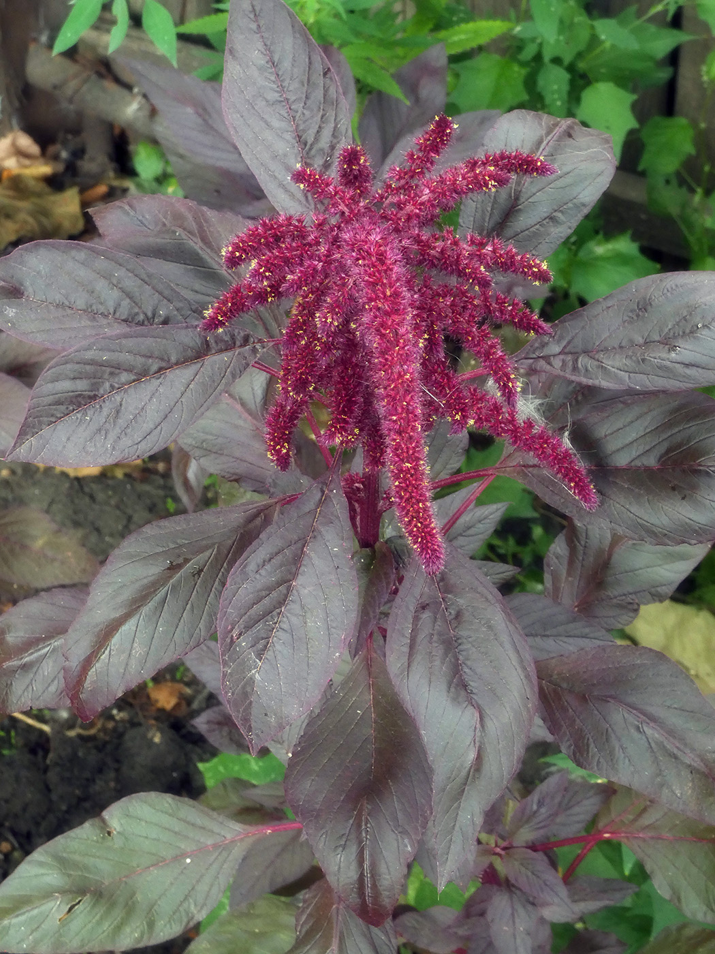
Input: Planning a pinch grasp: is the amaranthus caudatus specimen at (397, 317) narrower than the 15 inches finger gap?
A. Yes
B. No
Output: A
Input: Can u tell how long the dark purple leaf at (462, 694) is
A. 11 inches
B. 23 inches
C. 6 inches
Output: C
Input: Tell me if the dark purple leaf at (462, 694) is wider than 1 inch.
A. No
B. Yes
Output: B
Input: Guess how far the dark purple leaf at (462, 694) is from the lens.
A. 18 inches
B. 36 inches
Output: A
